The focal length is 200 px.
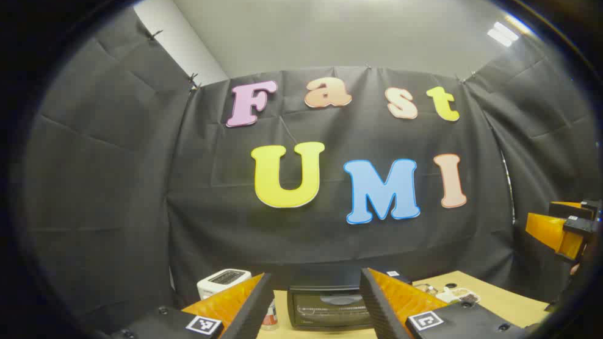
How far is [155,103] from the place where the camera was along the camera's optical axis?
0.882 meters

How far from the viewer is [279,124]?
101.4 cm

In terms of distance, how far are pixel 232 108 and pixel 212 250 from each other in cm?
93.0

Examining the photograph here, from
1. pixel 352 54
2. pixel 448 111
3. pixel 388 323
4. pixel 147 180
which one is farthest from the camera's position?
pixel 352 54

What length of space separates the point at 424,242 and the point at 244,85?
1.480 meters

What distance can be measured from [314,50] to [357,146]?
175.8 cm

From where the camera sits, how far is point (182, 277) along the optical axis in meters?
0.794

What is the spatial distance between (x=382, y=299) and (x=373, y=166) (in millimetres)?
862

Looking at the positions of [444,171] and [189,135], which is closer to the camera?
[444,171]

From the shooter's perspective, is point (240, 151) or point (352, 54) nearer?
point (240, 151)

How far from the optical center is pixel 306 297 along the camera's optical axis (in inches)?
17.52

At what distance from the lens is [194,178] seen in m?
0.942

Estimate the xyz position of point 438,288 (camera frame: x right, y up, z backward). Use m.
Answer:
(0.608, -0.582, -0.545)

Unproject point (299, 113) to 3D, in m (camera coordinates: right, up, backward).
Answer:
(-0.014, 0.348, -1.019)

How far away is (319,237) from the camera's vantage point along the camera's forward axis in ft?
2.672

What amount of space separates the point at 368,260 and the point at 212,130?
3.756 feet

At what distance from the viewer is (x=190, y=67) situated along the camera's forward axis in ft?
4.713

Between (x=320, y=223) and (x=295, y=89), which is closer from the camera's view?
(x=320, y=223)

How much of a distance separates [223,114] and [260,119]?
10.63 inches

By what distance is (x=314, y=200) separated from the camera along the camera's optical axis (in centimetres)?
86.5

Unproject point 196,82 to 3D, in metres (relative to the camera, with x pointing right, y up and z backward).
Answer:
(-0.932, 0.906, -1.393)

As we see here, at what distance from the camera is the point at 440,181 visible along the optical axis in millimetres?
824

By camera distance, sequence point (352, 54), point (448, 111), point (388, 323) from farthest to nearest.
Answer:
point (352, 54)
point (448, 111)
point (388, 323)
